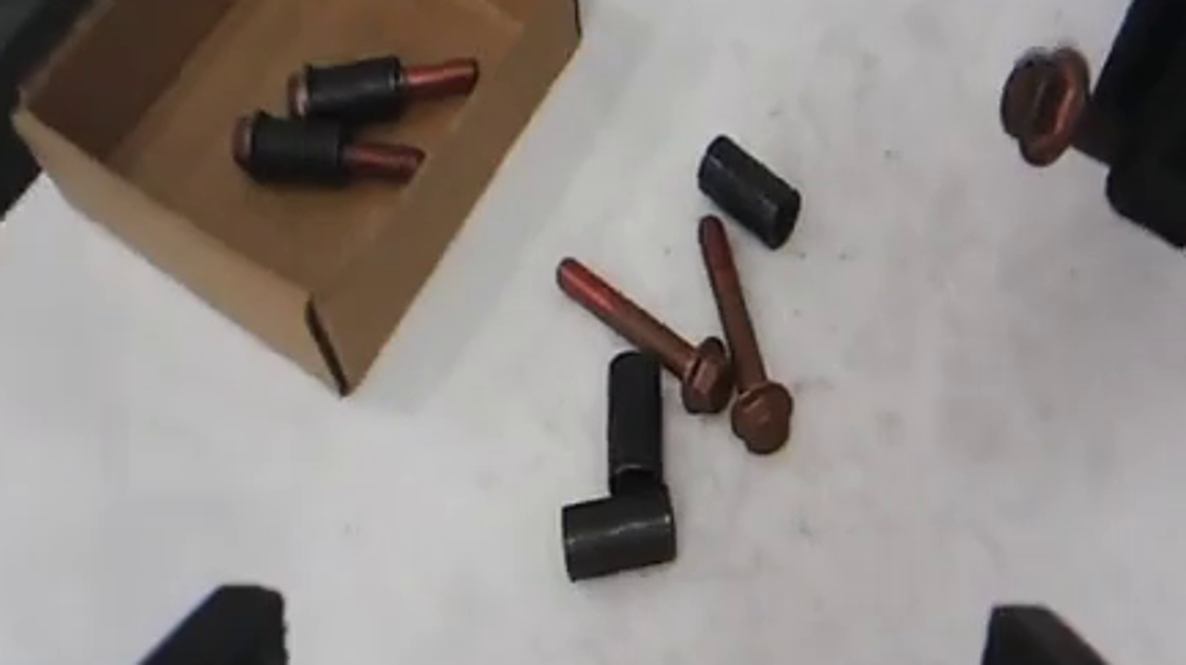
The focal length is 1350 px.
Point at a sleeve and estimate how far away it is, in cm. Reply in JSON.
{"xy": [749, 195], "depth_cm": 40.6}
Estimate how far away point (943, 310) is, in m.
0.39
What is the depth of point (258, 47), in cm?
48.0
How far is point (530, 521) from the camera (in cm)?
37.3
